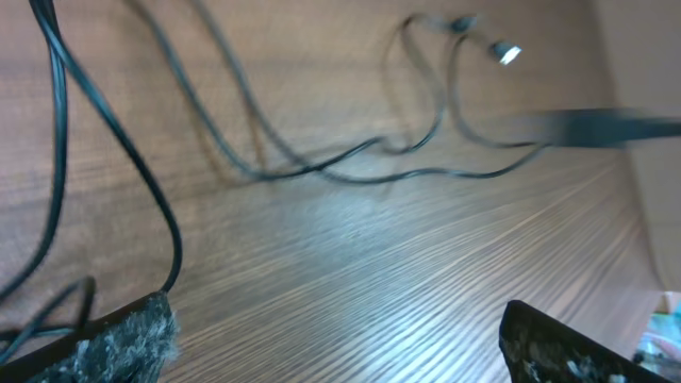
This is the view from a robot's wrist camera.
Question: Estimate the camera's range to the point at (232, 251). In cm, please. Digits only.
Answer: 18.6

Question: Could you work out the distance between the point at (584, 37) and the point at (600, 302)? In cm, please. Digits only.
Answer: 43.3

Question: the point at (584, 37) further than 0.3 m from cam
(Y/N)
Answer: Y.

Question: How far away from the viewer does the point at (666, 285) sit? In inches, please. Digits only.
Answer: 26.1

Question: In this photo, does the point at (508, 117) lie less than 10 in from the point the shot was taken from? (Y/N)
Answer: N.

